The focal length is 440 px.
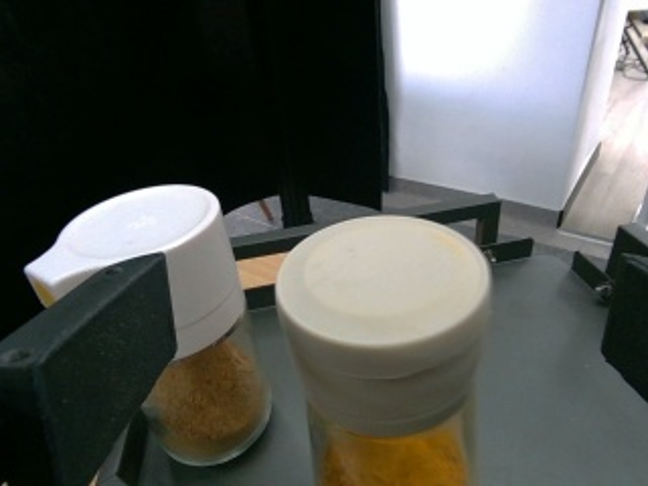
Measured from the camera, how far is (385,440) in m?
0.109

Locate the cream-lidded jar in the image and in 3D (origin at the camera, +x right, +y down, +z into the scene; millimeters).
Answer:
(383, 304), at (14, 14, 99)

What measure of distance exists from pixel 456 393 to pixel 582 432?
13.8cm

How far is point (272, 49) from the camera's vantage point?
1323 mm

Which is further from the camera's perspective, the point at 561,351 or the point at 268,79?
the point at 268,79

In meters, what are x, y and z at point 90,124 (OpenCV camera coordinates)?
(-0.560, -0.285, 1.083)

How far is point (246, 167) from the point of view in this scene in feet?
4.784

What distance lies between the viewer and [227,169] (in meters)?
1.416

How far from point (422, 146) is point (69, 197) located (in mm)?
1360

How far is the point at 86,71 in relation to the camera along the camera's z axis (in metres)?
1.041

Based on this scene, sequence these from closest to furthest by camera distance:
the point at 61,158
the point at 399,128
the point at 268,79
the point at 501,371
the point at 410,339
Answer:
the point at 410,339 < the point at 501,371 < the point at 61,158 < the point at 268,79 < the point at 399,128

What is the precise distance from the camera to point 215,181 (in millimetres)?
1399

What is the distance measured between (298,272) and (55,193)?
1153 millimetres

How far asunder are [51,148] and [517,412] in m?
1.134

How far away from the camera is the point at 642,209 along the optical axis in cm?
155.9

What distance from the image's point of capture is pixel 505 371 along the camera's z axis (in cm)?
23.2

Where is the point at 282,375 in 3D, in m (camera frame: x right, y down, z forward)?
(-0.023, 0.075, 0.249)

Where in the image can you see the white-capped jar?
[177, 312]
